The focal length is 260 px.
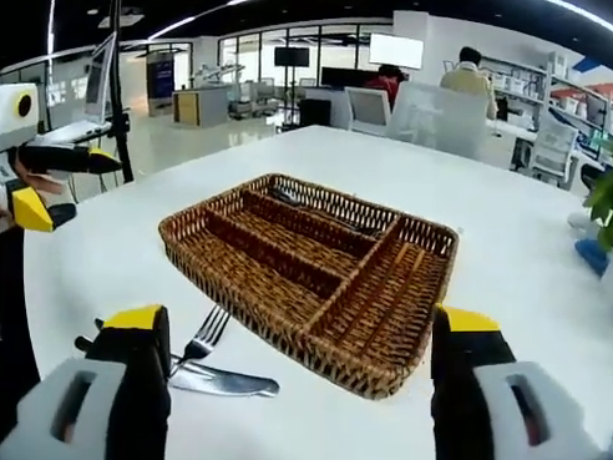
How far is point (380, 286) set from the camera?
12.34 inches

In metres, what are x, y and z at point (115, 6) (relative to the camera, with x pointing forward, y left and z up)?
(0.402, 0.577, 0.638)

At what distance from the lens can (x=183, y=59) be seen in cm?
463.3

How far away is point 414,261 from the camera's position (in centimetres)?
35.5

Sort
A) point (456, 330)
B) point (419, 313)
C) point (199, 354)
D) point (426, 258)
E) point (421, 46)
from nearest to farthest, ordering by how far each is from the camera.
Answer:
point (456, 330)
point (199, 354)
point (419, 313)
point (426, 258)
point (421, 46)

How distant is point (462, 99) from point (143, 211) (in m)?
1.202

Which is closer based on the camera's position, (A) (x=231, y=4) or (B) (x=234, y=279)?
(B) (x=234, y=279)

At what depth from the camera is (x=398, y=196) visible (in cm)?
54.1

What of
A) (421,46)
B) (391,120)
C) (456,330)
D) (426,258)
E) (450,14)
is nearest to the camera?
(456,330)

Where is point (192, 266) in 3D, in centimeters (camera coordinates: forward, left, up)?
(29.1, 13.4, -4.6)

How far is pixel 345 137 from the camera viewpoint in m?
0.974

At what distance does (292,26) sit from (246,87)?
1.751m

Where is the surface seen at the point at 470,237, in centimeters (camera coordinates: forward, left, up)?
(41.6, -29.9, -2.4)

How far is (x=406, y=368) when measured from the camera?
17.5 cm

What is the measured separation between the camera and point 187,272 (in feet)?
1.016

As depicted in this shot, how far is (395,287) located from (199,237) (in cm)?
29.1

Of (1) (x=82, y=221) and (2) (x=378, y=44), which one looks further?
(2) (x=378, y=44)

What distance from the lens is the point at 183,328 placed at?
0.251 meters

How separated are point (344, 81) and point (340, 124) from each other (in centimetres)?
90.0

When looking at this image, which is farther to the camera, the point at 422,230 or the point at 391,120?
the point at 391,120

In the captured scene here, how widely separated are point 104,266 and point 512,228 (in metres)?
0.760

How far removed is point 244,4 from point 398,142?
5.142 metres

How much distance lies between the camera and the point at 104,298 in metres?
0.257
